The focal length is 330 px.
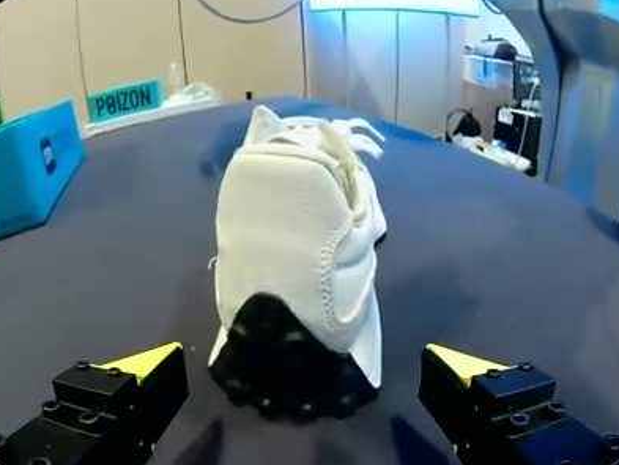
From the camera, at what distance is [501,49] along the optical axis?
2.162m

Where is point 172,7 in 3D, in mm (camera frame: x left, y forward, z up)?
(906, 1699, 1488)

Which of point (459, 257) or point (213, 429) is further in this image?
point (459, 257)

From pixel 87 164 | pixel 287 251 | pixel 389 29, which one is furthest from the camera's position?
pixel 389 29

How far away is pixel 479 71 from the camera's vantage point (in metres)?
2.465

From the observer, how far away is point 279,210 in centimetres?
10.7

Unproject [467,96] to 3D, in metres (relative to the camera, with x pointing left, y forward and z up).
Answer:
(-1.481, 2.688, 1.259)

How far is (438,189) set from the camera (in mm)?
367

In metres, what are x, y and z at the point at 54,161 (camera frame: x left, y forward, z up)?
(0.410, 0.411, 0.111)

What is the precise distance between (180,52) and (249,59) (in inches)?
18.97

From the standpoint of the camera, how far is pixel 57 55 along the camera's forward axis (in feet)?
5.387

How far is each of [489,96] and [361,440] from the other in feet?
10.084

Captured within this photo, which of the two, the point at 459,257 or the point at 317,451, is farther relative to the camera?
the point at 459,257

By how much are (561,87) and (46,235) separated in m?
0.985

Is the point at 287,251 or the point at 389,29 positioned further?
the point at 389,29

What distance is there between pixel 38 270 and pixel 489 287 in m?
0.410

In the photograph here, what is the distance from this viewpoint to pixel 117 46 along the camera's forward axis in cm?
175.7

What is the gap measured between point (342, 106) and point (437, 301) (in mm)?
2244

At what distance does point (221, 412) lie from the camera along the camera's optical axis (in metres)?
0.149

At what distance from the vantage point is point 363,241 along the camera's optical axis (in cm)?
12.9

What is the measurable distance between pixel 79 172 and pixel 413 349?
2.088 ft

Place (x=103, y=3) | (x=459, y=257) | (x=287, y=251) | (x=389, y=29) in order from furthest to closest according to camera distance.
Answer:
(x=389, y=29), (x=103, y=3), (x=459, y=257), (x=287, y=251)

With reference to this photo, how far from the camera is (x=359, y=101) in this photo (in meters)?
2.419
